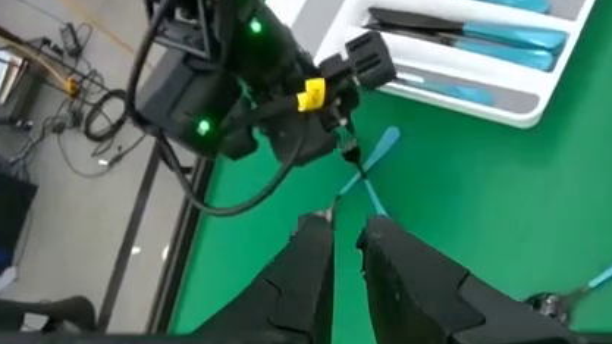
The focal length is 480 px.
Range to the surface at (565,210)?
a. 746 mm
b. 414 mm
c. 127 mm
d. 230 mm
-> b.
Distance of the surface at (439,94) from the lens?
a. 309 mm
b. 467 mm
-> b.
Find the distance between the surface at (504,137) and the camera.
a. 47 mm
b. 101 mm
c. 464 mm
d. 216 mm
-> c.
